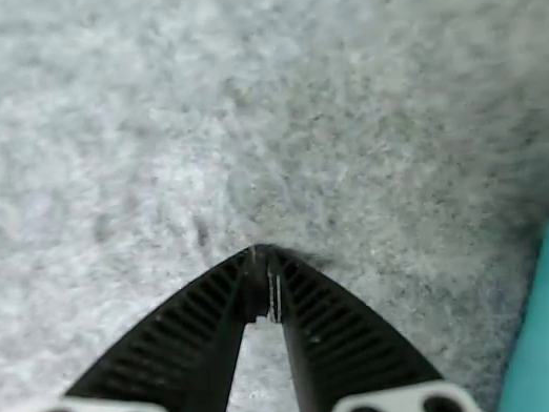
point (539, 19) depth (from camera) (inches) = 4
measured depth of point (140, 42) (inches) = 4
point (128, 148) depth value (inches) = 4
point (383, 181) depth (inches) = 4
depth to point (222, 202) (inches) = 5
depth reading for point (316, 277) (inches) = 4
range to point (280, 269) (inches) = 5
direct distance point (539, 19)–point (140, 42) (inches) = 3
